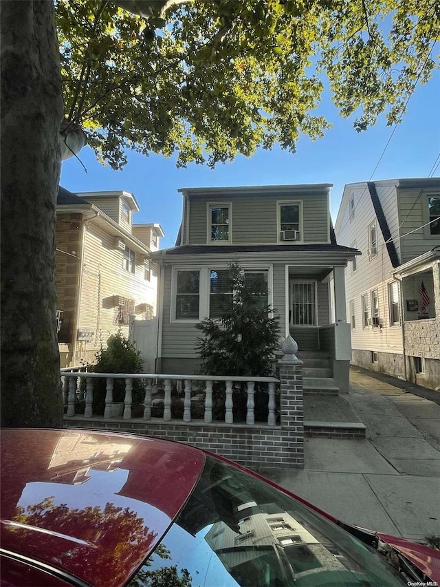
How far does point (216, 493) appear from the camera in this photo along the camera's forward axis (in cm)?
125

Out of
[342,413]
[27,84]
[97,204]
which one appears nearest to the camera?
[27,84]

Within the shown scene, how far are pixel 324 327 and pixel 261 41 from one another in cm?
681

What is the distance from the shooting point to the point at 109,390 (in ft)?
14.8

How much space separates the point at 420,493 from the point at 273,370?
2.22 m

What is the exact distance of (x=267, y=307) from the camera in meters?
4.96

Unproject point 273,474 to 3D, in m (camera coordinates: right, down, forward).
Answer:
(0.66, 2.23, 3.90)

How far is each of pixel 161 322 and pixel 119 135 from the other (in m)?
4.90

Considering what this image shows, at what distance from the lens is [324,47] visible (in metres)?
6.42

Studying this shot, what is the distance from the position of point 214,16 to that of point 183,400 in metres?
6.50

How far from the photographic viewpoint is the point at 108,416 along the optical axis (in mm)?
4520

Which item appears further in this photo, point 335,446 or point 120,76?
point 120,76

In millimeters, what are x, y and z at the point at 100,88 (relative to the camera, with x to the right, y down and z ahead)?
(-2231, -3810, 5887)

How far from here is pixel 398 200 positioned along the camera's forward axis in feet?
36.6

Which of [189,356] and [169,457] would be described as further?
[189,356]

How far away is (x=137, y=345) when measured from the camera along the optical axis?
9.05 metres

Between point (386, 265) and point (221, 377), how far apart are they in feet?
32.9

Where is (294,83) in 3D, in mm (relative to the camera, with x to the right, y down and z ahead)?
(1607, -4518, 6820)

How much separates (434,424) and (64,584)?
6.65 meters

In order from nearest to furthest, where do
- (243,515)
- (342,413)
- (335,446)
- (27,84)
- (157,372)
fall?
(243,515), (27,84), (335,446), (342,413), (157,372)

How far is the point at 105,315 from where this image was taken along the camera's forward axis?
40.7 ft

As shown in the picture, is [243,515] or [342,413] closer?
[243,515]

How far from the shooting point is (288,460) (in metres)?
4.05
